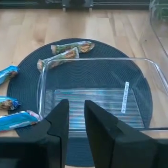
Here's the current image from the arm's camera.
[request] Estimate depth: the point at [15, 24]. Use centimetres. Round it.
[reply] 54
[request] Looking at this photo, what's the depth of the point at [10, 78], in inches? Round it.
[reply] 15
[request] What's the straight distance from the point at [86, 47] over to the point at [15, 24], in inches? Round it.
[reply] 12
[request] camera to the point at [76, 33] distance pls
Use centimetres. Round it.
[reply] 54
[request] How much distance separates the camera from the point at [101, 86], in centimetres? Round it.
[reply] 42
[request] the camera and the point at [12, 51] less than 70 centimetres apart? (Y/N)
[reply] Y
